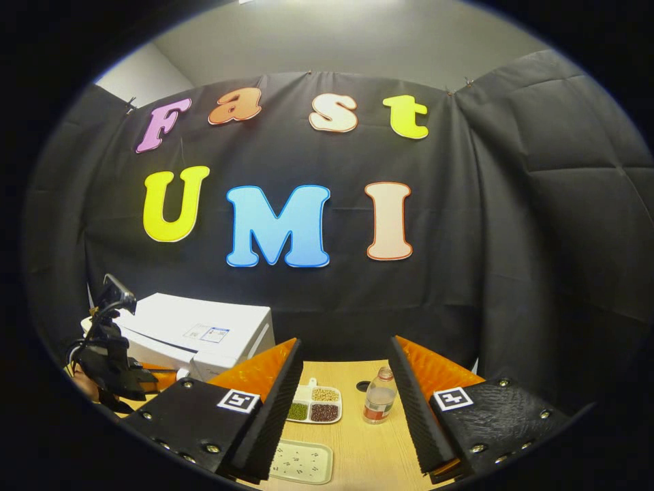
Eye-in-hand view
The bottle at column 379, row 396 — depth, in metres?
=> 0.310 metres
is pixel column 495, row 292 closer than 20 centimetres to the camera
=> no
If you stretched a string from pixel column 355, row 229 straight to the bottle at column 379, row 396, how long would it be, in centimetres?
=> 54.8 centimetres
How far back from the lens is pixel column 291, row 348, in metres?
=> 0.130 metres
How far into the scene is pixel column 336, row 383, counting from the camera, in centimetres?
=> 50.6 centimetres
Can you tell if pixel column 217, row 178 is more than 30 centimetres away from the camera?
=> yes
